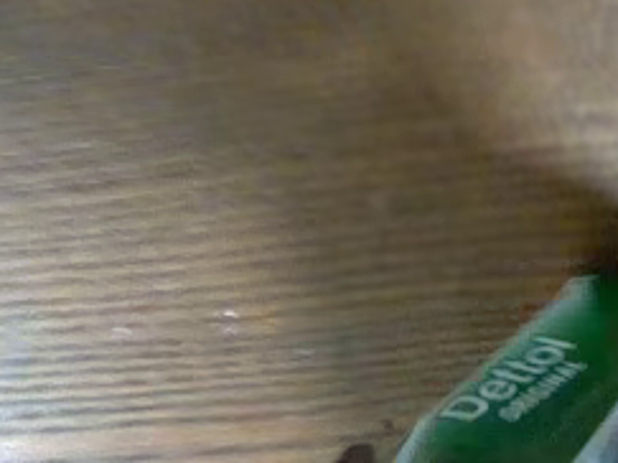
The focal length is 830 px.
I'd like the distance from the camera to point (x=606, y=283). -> 11.8 cm
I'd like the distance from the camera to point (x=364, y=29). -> 11.4 cm
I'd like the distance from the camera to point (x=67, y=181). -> 13.2 cm
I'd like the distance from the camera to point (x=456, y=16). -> 11.1 cm
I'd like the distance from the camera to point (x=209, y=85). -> 12.2 cm
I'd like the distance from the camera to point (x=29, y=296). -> 14.2 cm
